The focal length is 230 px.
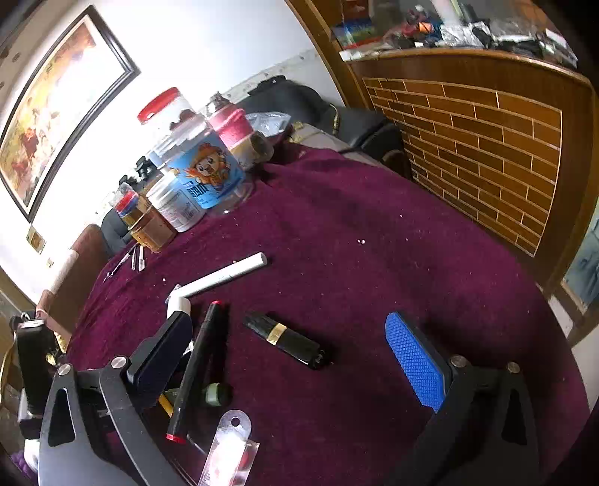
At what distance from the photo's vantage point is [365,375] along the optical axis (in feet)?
0.402

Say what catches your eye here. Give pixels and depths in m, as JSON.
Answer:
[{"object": "fuzzy maroon cloth", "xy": [374, 232], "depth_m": 0.184}, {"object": "glossy black lipstick tube", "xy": [286, 340], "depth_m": 0.151}]

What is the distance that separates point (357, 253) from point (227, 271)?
0.459 ft

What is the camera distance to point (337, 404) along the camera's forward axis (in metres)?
0.117

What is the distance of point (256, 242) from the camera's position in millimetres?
275

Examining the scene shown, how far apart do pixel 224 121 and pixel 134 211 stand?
0.257m

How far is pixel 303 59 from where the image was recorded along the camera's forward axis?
1237 mm

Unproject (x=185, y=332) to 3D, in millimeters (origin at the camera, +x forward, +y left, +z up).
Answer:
(99, 49, -42)

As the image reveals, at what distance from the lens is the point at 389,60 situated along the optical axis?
1.936ft

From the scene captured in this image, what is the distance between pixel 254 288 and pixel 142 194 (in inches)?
13.43

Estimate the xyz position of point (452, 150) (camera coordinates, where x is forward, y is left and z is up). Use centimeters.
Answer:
(61.3, -58.1, 33.5)

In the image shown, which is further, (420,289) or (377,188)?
(377,188)

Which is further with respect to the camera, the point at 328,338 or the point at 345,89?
the point at 345,89

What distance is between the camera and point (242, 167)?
1.281 ft

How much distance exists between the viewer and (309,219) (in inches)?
9.93

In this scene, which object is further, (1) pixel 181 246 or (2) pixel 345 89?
(2) pixel 345 89

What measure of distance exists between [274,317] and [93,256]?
1895mm

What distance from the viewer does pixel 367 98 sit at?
1.020m
